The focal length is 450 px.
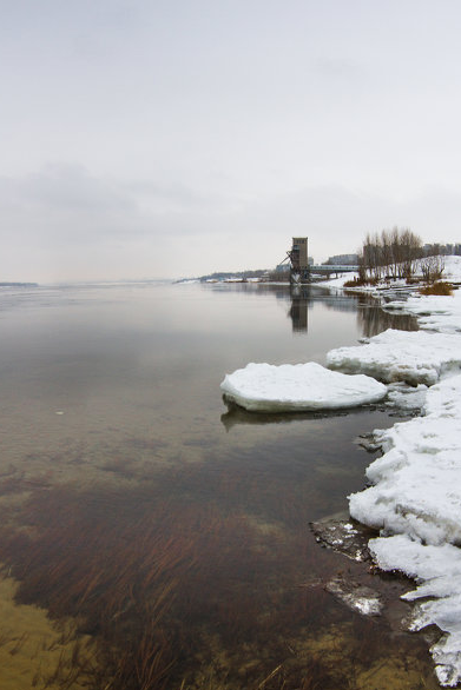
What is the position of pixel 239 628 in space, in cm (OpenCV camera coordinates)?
(8, 241, 360)

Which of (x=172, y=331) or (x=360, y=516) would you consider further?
(x=172, y=331)

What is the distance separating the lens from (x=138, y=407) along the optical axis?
35.3 feet

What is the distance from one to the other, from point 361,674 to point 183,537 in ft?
8.33

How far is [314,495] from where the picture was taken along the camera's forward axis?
606cm

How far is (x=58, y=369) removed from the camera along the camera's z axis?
51.7ft

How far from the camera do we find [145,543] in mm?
4980

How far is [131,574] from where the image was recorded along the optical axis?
14.5ft

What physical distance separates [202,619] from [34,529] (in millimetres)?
2633

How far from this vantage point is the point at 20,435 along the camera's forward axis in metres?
8.90

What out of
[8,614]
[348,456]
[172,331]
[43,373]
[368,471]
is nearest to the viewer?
[8,614]

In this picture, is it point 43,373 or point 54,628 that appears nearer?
point 54,628

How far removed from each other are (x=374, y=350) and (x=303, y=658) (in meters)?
12.6

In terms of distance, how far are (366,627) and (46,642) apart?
264 centimetres

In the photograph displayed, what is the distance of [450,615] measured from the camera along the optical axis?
11.3 feet

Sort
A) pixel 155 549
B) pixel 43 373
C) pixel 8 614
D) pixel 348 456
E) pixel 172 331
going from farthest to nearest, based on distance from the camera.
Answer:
pixel 172 331, pixel 43 373, pixel 348 456, pixel 155 549, pixel 8 614

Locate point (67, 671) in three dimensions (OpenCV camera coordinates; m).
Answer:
(-1.22, 2.47, 3.24)

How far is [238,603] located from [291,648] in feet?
2.25

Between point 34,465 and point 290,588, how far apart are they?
16.3 ft

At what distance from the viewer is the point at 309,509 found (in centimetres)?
567

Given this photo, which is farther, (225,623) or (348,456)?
(348,456)

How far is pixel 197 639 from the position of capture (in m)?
3.50

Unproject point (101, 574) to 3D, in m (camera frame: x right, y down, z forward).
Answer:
(-1.29, 2.33, 4.44)
